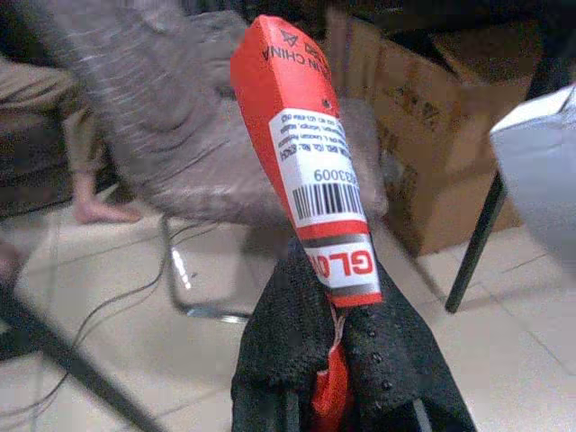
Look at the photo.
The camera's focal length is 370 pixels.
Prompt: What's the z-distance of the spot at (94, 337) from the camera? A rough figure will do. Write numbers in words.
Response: eight hundred eighty-eight millimetres

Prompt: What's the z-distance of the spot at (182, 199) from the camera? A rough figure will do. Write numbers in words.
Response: six hundred fifty-two millimetres

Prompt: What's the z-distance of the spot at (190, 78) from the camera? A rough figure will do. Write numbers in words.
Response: seven hundred seventy-five millimetres

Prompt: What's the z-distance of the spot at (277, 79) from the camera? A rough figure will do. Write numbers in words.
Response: seventy millimetres

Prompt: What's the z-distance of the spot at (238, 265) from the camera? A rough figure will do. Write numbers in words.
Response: one thousand twenty-three millimetres

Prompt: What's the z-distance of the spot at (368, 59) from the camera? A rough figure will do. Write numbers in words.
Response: nine hundred eighty-one millimetres

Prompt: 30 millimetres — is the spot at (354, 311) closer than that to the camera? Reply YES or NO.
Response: NO

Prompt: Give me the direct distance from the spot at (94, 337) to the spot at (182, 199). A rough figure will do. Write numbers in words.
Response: four hundred ninety millimetres

